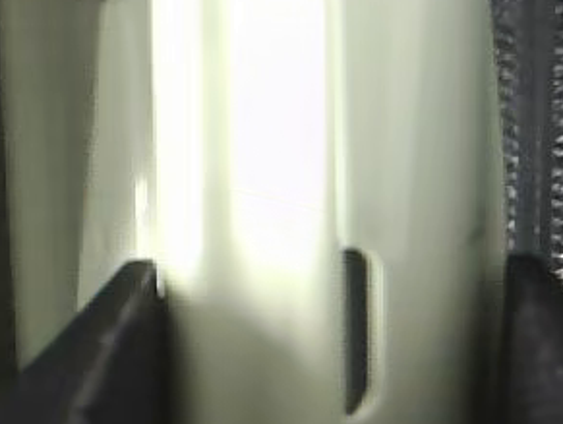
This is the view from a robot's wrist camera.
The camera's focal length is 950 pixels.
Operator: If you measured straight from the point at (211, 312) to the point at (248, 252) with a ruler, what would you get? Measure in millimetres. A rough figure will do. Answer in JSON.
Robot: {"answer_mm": 8}
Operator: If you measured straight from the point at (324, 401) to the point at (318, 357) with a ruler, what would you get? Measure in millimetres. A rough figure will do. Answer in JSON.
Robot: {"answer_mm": 4}
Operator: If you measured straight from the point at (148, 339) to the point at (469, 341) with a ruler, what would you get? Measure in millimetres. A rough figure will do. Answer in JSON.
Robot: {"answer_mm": 34}
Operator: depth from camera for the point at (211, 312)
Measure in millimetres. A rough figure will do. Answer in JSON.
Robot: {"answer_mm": 95}
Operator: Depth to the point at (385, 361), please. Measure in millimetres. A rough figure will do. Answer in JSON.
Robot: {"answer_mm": 91}
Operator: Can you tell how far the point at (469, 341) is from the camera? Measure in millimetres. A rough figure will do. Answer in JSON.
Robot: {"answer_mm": 96}
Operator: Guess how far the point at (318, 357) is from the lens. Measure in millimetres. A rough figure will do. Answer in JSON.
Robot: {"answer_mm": 90}
